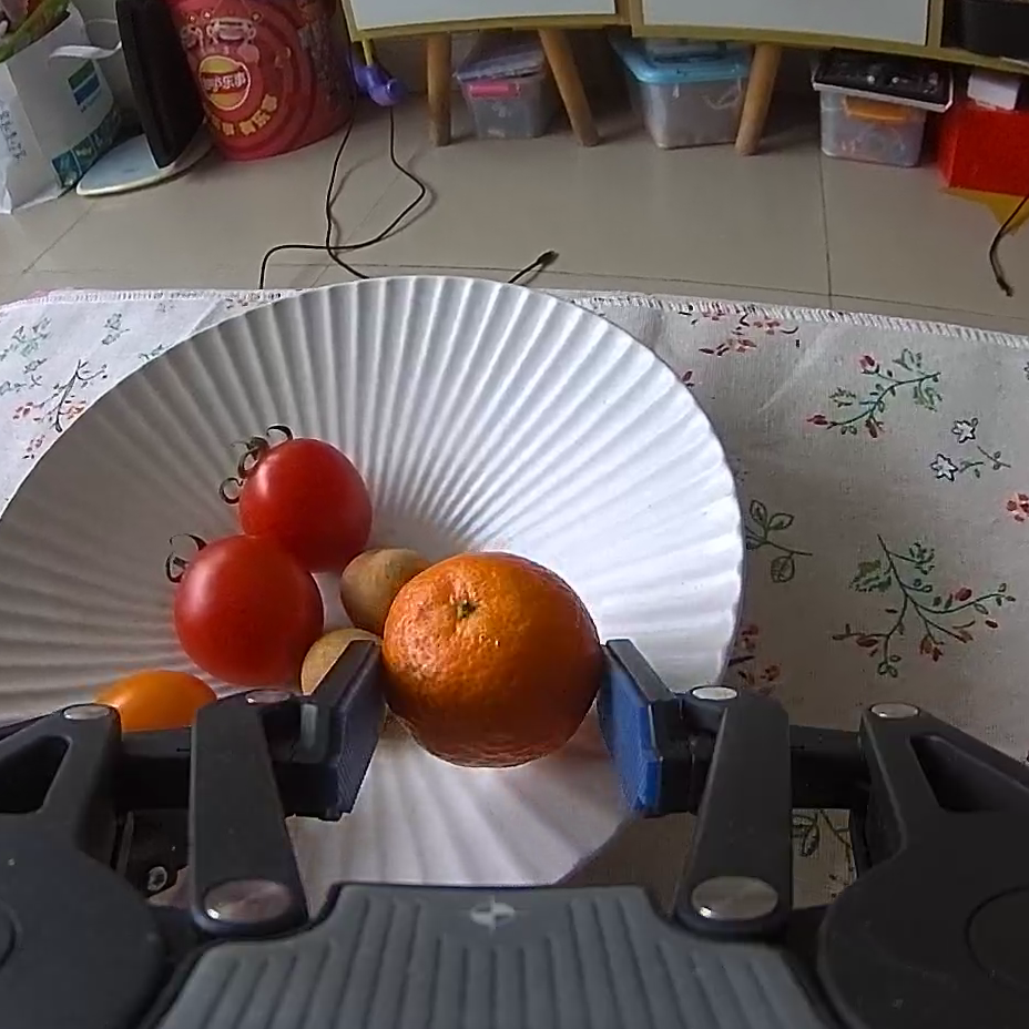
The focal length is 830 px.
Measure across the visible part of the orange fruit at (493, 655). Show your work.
True size ≈ 3.5 cm
Opposite edges: (493, 554), (493, 766)
Size in the image = 766 - 554 = 212 px
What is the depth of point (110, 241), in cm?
115.7
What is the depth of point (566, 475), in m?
0.219
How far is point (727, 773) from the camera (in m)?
0.078
